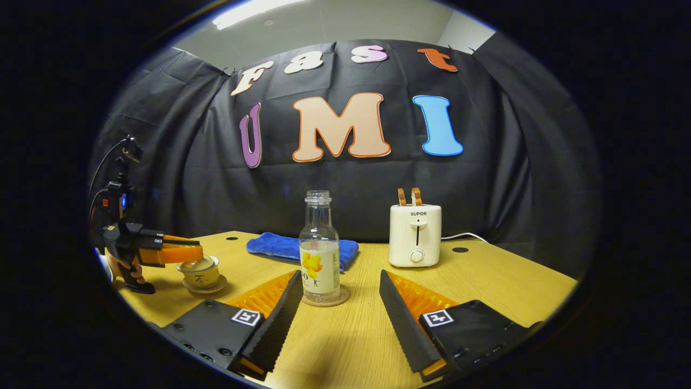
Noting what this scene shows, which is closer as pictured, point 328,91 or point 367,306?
point 367,306

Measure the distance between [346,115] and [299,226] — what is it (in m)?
0.53

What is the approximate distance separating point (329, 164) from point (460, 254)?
55.5 centimetres

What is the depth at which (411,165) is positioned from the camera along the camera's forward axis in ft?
1.81

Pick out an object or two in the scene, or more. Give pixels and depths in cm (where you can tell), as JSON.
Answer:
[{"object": "wooden table", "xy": [502, 287]}, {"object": "teacup", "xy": [201, 277]}, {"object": "clear water bottle", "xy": [319, 254]}, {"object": "white toaster", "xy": [414, 237], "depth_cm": 34.5}, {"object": "round cork coaster", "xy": [343, 296], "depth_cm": 24.4}, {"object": "folded blue towel", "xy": [281, 246], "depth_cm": 43.8}]

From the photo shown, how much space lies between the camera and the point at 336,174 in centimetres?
61.8

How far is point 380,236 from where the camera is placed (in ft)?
1.99

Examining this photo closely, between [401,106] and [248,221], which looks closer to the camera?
[401,106]

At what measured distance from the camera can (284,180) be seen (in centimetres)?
67.6

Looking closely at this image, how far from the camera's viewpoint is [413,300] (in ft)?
0.29

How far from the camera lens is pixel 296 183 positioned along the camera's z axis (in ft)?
2.18

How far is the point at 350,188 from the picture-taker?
1.998ft

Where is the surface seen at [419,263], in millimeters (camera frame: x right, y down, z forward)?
(164, 164, 337)

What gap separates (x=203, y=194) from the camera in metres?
0.81

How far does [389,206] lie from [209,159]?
1.08m

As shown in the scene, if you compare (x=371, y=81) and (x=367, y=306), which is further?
(x=371, y=81)

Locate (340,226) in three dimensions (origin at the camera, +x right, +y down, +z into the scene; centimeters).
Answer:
(-2.1, 11.4, 63.3)

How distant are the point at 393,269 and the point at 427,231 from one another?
5.16 inches
